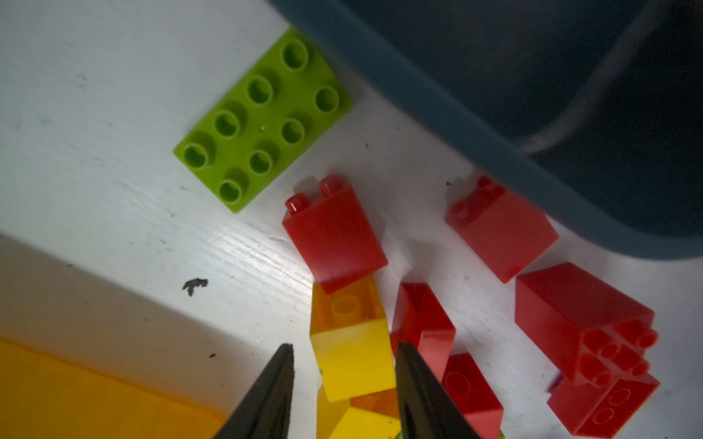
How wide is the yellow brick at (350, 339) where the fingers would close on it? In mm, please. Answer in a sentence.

In reality, the yellow brick at (350, 339) is 31 mm wide.

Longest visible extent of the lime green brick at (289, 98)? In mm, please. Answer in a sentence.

The span of the lime green brick at (289, 98) along its longest direction is 63 mm.

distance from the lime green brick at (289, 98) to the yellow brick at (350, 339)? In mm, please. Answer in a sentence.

The vector from the lime green brick at (289, 98) to the yellow brick at (350, 339) has a length of 90 mm.

